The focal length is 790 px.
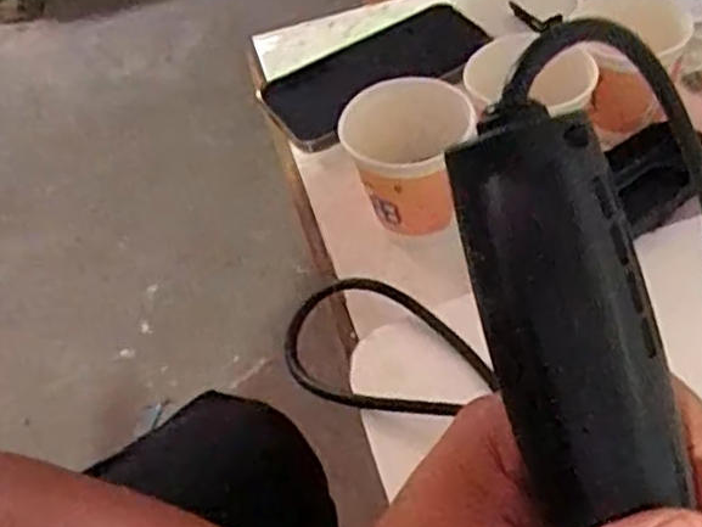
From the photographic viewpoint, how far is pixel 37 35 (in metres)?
1.817

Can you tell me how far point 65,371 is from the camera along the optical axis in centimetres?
133.0

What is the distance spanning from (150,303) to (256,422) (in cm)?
97.4

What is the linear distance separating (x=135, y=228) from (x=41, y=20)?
0.652 metres

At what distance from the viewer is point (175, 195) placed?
1544 millimetres

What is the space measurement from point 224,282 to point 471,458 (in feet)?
3.971

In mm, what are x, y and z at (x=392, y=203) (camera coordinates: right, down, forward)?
(23, -31, 416)

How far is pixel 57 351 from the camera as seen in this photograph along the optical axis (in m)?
1.349

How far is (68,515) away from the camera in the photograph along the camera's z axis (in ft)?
1.056

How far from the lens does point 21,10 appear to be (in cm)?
188.9

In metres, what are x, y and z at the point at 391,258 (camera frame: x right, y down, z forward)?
(0.025, -0.003, 0.456)

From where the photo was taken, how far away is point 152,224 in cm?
149.3

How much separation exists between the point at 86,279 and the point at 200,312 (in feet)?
0.664

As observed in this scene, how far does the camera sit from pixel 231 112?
1.547 meters

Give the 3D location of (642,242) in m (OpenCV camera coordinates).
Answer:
(0.156, -0.011, 0.400)

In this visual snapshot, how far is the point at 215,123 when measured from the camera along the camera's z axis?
1.576 metres
